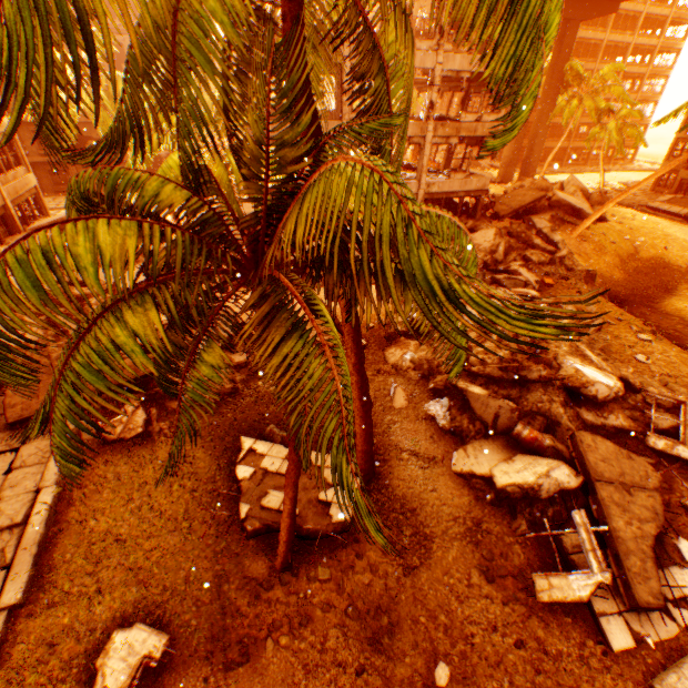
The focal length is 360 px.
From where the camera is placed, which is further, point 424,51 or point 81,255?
point 424,51

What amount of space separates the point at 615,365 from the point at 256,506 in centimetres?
1243

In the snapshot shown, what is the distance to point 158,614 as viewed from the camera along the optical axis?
7032 mm

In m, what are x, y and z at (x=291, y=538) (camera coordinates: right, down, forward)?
(-1.07, 3.96, 7.24)

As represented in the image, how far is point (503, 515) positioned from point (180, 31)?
10509 mm

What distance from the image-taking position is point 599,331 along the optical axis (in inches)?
560

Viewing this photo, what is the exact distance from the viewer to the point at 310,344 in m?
2.43

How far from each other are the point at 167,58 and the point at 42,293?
310 centimetres

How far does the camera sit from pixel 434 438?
422 inches

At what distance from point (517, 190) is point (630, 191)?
7.29 metres

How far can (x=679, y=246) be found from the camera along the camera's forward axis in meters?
25.2

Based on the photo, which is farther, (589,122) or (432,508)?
(589,122)

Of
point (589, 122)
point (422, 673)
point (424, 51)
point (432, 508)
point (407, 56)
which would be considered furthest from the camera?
point (589, 122)

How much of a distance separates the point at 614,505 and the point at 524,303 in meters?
9.79

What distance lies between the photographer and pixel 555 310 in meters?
1.28

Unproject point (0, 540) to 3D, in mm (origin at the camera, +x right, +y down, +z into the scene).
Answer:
(-7251, 4161, 7583)

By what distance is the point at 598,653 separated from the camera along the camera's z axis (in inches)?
272

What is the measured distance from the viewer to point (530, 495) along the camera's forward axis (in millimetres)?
8491

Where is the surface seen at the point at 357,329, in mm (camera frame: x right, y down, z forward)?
(247, -264, 6278)

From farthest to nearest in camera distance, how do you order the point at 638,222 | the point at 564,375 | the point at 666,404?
the point at 638,222 → the point at 666,404 → the point at 564,375

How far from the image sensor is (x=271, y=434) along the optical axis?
10.5 metres

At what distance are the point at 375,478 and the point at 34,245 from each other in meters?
9.16

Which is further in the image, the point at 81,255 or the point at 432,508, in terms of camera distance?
the point at 432,508
